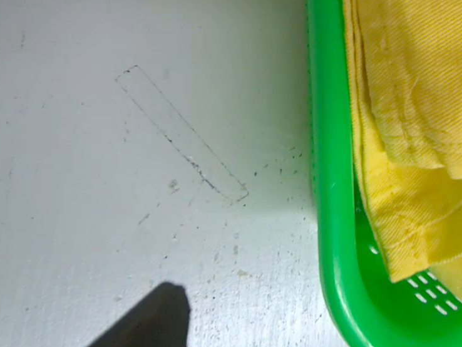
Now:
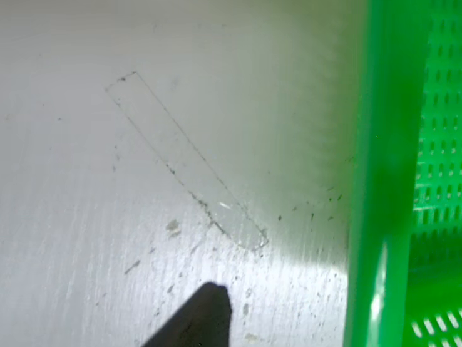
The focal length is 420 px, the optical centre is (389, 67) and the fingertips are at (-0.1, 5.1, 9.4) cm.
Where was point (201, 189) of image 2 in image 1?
[192, 153]
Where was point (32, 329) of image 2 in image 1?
[68, 273]
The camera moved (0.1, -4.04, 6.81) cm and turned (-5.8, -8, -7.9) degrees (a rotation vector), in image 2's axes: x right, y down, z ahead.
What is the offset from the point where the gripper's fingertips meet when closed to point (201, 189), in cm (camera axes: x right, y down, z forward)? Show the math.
In image 1: (192, 153)
Lens distortion: small
Corrected for the turn = (192, 153) rotated by (5.8, 8, 7.9) degrees = (255, 84)
Parallax in y = 84 − 189 = -105 px
Pixels from centre = 84 − 67 = 17 px
Depth = (focal length × move down − pixels from centre × move ahead) / parallax = (420 × (-4.04) − 17 × 6.81) / (-105) = (-1696.8 − 115.77) / (-105) = -1812.57 / (-105) = 17.3 cm
Right of the camera ≈ -7.8 cm
Down from the camera ≈ 4.7 cm
Offset = (right, down, depth) − fingertips = (-7.8, 4.7, 17.3) − (-0.1, 5.1, 9.4) = (-7.7, -0.4, 7.9) cm
If I closed now, would that point be between the fingertips? no
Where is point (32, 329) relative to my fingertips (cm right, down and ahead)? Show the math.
In image 1: (68, 273)
Lens distortion: small
Corrected for the turn = (68, 273) rotated by (5.8, 8, 7.9) degrees = (143, 171)
Parallax in y = 171 − 329 = -158 px
Pixels from centre = 171 − 67 = 104 px
Depth = (focal length × move down − pixels from centre × move ahead) / parallax = (420 × (-4.04) − 104 × 6.81) / (-158) = (-1696.8 − 708.24) / (-158) = -2405.04 / (-158) = 15.2 cm
Right of the camera ≈ -12.9 cm
Down from the camera ≈ 8.8 cm
Offset = (right, down, depth) − fingertips = (-12.9, 8.8, 15.2) − (-0.1, 5.1, 9.4) = (-12.8, 3.7, 5.8) cm
If I closed now, would that point be between the fingertips? no
